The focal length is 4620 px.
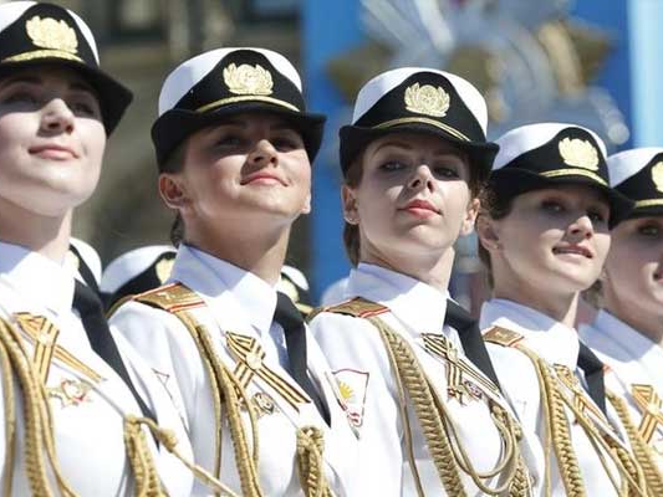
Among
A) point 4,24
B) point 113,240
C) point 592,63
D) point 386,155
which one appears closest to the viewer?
point 4,24

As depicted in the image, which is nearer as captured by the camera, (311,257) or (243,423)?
(243,423)

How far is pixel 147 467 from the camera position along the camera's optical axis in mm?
8889

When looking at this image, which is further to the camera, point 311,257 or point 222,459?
point 311,257

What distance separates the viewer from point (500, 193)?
39.4ft

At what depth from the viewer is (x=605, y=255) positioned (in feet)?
39.4

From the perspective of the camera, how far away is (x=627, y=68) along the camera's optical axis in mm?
33168

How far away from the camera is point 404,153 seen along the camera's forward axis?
426 inches

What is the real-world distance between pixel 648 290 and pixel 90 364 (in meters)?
4.15

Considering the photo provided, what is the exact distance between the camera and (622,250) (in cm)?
1315

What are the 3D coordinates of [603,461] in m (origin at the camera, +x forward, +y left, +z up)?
(11.44, -0.67, -0.53)

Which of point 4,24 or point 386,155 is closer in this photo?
point 4,24

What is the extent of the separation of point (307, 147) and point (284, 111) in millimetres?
280

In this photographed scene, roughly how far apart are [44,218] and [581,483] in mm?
2406

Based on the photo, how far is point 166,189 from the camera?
10.4 m

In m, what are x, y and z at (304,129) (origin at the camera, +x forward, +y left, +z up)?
(10.21, 0.06, 0.26)

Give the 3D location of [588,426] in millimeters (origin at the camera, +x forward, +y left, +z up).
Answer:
(11465, -639, -443)

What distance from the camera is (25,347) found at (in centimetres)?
884

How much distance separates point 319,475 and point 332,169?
2421 centimetres

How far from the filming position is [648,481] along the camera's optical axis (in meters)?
11.8

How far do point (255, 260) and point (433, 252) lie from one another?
72 centimetres

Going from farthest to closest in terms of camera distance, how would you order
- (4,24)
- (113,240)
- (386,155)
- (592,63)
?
(113,240), (592,63), (386,155), (4,24)

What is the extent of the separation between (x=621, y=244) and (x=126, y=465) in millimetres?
4442
